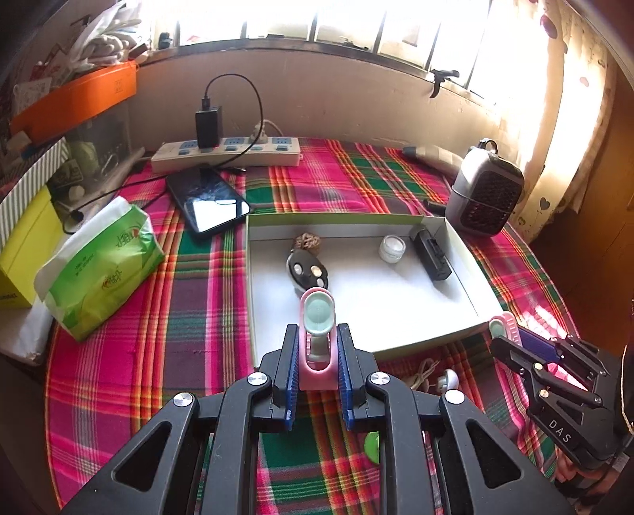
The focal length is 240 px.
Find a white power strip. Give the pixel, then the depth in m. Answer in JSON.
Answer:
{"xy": [226, 153], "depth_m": 0.332}

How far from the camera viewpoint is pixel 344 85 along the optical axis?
41.1 centimetres

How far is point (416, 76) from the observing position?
397 millimetres

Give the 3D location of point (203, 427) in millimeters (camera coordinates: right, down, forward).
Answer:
(-37, 52, 62)

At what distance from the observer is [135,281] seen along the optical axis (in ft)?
0.59

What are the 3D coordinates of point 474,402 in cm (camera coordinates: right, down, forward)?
(14.8, 12.4, 16.8)

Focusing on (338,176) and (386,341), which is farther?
(338,176)

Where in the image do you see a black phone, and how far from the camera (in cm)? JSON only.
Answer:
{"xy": [208, 202], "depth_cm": 27.0}

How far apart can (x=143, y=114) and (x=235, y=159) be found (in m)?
0.28

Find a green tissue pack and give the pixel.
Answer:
(99,269)

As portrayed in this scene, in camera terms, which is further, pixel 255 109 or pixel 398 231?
pixel 255 109

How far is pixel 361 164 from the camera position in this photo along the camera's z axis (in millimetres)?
416

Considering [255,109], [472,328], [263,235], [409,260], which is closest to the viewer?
[472,328]

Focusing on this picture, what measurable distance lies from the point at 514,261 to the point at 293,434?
0.41 metres

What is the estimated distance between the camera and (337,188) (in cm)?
34.0

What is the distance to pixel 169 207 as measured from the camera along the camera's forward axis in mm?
270

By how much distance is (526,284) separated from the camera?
0.28 m

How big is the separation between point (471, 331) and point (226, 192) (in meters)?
0.32

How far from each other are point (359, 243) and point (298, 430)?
19.9 cm

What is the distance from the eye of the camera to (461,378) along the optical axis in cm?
18.3
